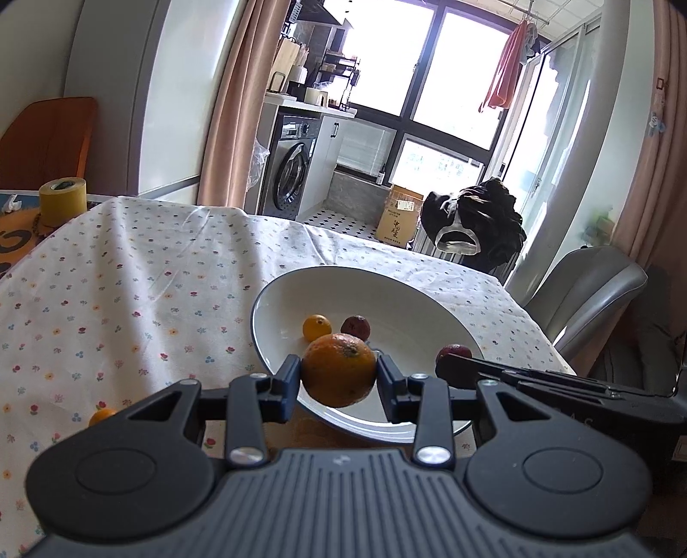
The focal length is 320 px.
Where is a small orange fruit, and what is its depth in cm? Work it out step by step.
Position in the image: (337, 367)
Opposite edges: (338, 333), (338, 407)
Size in pixels = 407 - 333 = 74 px
Actual size ≈ 3.2 cm
Depth = focal length × actual size / size in pixels = 320 × 3.2 / 74 = 13.8 cm
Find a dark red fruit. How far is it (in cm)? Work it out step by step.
Position in the image: (356, 326)
Opposite edges: (344, 321), (370, 331)
Size in pixels = √((370 - 344)² + (331 - 321)²) = 28 px
Actual size ≈ 2.5 cm
Depth = focal length × actual size / size in pixels = 320 × 2.5 / 28 = 28.6 cm
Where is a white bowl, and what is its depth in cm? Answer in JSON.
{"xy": [411, 326], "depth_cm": 31.9}
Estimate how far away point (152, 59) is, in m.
0.590
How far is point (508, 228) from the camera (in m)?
1.104
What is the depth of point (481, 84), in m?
2.076
